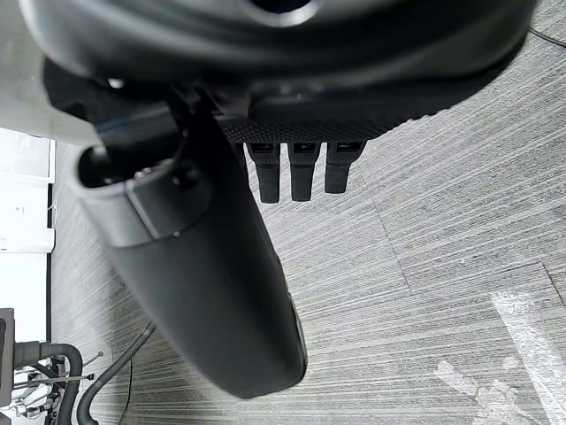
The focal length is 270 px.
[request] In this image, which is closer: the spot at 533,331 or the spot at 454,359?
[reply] the spot at 533,331
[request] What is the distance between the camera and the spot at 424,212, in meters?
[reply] 0.623 meters
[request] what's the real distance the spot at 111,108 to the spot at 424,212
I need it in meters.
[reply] 0.675 meters
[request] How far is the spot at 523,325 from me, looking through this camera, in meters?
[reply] 0.495 meters
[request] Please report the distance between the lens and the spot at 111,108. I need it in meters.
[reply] 0.047 meters
